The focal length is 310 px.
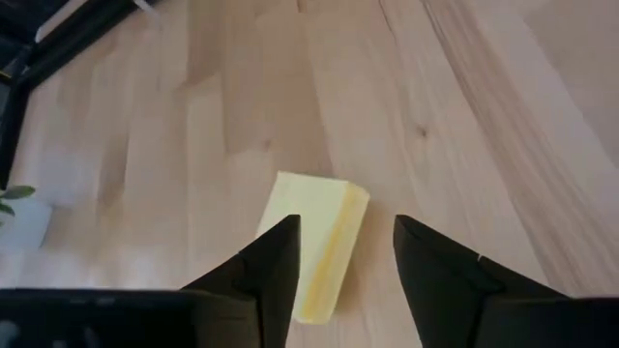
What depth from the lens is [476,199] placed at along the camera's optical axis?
0.583 ft

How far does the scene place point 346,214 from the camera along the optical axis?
17.2 centimetres

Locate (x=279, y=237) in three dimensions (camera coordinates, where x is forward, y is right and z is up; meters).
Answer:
(0.085, -0.009, -0.016)

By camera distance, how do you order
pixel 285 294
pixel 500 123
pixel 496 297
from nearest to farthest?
pixel 496 297 < pixel 285 294 < pixel 500 123

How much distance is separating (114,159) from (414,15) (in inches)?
13.57

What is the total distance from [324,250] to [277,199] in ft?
0.220

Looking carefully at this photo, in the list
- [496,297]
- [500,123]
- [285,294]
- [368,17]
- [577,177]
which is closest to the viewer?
[496,297]

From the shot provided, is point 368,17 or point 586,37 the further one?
point 368,17

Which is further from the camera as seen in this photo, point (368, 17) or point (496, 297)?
point (368, 17)

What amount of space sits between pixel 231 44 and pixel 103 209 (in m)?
0.225

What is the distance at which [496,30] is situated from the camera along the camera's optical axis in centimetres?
20.4

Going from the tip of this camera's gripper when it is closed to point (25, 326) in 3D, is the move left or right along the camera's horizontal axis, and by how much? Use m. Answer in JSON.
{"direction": "left", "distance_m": 0.043}

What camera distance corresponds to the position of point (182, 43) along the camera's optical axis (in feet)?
1.211

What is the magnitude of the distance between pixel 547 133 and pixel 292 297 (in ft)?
0.555

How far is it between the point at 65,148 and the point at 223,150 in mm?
295

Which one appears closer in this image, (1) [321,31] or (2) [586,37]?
(2) [586,37]

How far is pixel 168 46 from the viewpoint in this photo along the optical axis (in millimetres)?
381

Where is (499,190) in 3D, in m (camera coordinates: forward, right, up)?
(0.174, 0.104, -0.008)

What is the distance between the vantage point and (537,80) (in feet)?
0.600

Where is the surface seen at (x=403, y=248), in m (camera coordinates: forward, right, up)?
(0.089, 0.026, -0.020)

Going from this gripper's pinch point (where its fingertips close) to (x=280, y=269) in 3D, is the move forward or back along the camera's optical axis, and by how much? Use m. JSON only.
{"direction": "back", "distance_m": 0.037}

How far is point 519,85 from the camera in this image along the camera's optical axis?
0.612ft

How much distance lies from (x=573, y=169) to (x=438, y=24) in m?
0.131

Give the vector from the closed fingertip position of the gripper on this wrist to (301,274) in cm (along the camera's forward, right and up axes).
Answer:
(6.2, -1.6, -3.4)

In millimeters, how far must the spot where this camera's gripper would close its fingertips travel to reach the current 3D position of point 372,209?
98

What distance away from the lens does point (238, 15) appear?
1.103 ft

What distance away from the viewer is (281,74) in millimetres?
278
